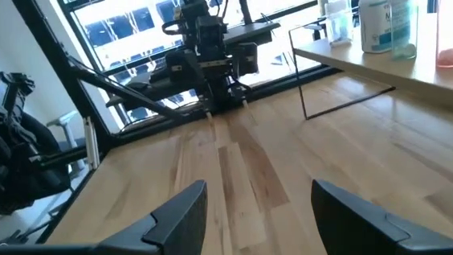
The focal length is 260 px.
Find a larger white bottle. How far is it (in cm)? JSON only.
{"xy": [379, 41], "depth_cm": 29.6}
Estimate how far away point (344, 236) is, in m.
0.080
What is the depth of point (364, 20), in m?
0.301
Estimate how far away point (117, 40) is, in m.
3.057
